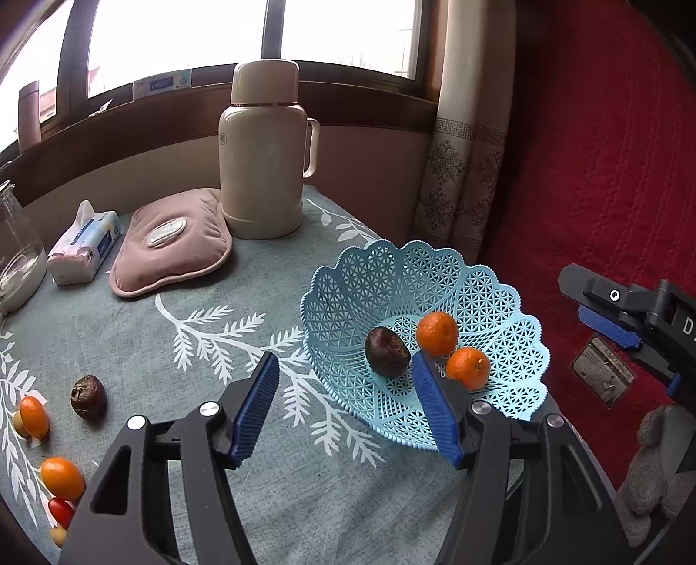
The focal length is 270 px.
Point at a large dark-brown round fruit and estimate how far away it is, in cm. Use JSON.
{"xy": [387, 353], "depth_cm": 19.6}
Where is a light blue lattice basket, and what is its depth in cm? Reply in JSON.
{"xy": [378, 285], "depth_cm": 27.2}
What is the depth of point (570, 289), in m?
0.105
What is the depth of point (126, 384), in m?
0.165
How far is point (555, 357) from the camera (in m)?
0.710
